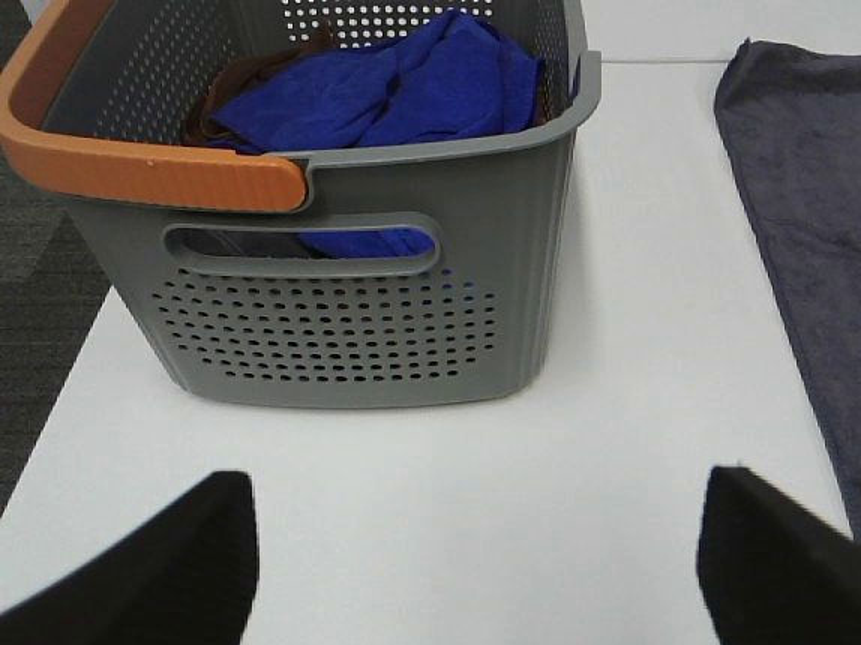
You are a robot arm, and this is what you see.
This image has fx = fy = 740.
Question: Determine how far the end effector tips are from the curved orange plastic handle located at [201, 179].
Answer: 21.2 centimeters.

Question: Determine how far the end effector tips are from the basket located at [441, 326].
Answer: 24.9 centimeters.

